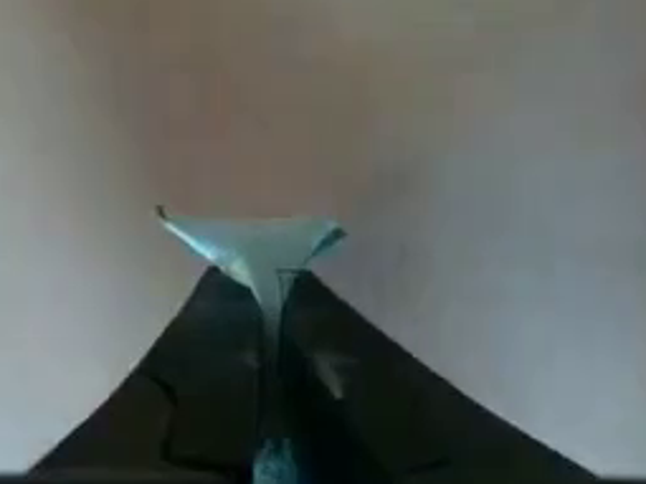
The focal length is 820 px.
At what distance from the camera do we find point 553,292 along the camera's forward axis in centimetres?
11.0

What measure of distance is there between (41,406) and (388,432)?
0.242ft

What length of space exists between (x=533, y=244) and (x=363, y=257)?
0.068 ft

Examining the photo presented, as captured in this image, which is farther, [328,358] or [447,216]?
[447,216]

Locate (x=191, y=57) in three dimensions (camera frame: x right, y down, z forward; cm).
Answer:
(-1.6, -2.3, 9.9)

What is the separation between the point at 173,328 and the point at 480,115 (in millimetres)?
44

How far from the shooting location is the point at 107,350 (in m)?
0.118

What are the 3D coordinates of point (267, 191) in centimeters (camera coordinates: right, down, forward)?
(-0.7, -0.7, 10.6)

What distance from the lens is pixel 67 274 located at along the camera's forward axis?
4.45 inches

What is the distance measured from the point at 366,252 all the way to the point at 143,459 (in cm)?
5.3

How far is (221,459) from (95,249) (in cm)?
5.7

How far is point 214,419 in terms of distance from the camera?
0.068 metres

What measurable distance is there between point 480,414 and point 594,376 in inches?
1.88

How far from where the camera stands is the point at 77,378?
12.1 cm

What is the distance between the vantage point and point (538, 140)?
0.333ft

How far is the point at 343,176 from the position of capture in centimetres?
10.5

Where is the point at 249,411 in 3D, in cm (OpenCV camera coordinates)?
(-0.7, 1.4, 7.1)

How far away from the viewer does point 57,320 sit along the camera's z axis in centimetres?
11.6

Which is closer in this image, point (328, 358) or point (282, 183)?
point (328, 358)

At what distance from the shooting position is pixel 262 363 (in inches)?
3.38
